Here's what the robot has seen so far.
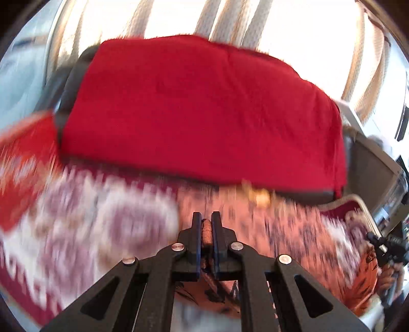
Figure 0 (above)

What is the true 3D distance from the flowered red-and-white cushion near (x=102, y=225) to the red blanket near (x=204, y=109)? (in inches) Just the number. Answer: 15
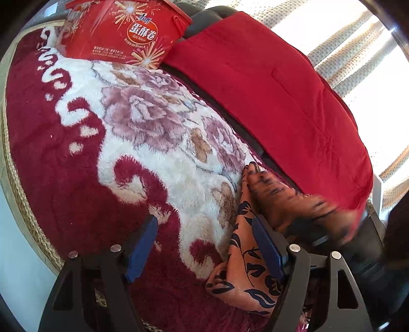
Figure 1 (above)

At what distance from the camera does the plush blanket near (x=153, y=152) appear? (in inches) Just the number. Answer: 6
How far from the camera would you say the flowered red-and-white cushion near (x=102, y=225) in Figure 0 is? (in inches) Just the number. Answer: 9
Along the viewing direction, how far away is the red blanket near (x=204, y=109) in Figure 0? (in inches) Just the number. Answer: 17
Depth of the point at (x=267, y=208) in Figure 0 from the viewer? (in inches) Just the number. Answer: 15
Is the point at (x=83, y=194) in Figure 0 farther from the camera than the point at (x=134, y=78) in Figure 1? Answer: yes
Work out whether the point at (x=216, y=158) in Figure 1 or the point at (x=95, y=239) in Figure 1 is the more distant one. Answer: point at (x=216, y=158) in Figure 1
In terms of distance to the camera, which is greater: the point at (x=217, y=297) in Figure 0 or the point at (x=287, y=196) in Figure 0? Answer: point at (x=287, y=196) in Figure 0
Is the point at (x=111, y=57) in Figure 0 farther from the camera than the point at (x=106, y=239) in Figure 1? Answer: yes
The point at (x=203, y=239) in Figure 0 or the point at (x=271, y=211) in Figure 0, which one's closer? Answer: point at (x=203, y=239) in Figure 0
